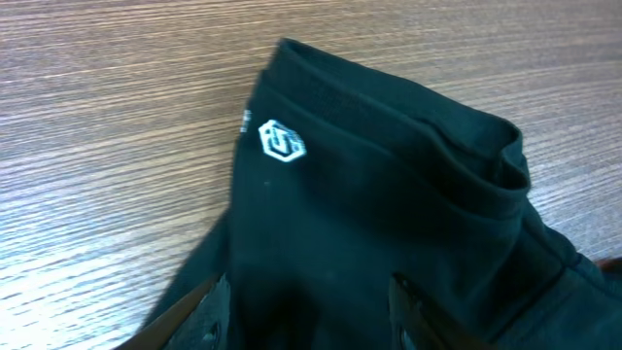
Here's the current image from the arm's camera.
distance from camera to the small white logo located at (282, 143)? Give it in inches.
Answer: About 5.5 in
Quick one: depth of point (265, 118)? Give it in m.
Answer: About 0.140 m
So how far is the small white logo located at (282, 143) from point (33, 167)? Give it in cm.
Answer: About 9.6 cm
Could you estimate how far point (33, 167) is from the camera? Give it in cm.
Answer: About 11.9 cm
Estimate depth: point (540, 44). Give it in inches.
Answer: About 7.5 in
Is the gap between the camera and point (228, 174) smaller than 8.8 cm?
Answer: No
